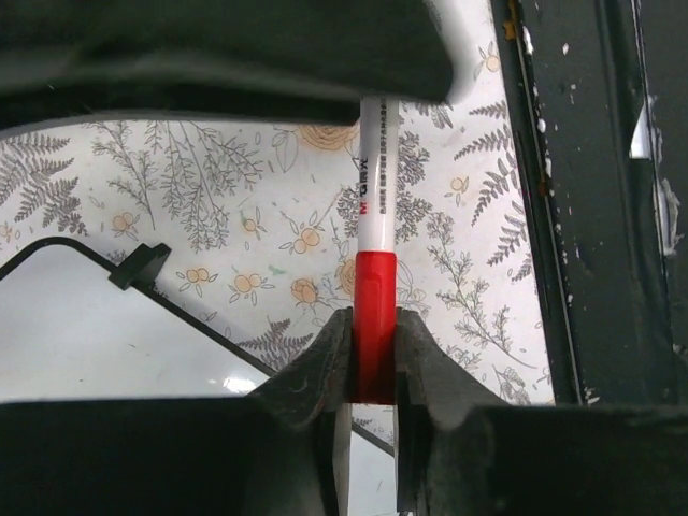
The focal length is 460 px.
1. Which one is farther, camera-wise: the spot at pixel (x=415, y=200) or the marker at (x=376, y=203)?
the spot at pixel (x=415, y=200)
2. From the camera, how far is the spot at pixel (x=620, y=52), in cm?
about 24.9 centimeters
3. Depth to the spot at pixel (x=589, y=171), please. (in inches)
about 10.6 inches
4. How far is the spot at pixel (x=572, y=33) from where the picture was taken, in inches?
about 9.9 inches
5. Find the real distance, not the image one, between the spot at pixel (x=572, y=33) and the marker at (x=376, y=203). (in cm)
about 21.3 centimeters
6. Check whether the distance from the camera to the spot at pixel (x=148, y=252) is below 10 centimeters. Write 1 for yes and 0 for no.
0
